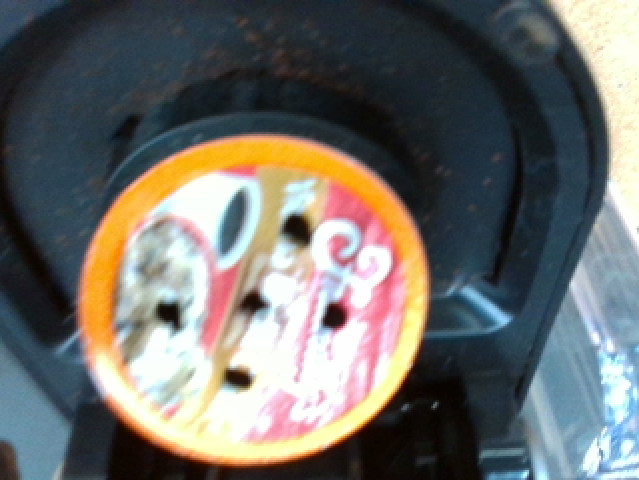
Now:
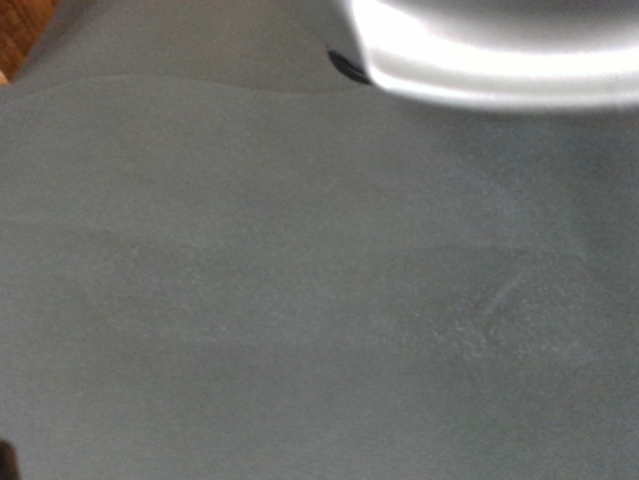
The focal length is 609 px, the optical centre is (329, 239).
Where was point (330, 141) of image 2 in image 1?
out of view
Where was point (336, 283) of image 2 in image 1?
out of view
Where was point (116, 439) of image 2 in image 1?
out of view
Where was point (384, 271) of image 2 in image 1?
out of view
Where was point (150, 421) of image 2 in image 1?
out of view
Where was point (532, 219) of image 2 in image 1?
out of view
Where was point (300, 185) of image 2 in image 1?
out of view
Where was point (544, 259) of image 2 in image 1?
out of view
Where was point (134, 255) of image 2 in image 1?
out of view
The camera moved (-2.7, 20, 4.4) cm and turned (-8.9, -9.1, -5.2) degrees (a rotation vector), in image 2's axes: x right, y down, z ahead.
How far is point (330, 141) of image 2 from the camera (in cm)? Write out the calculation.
Same point in image 1: out of view, so can't triangulate
Estimated depth: about 37.2 cm
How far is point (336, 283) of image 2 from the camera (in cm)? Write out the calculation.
Same point in image 1: out of view, so can't triangulate
Estimated depth: about 31.1 cm
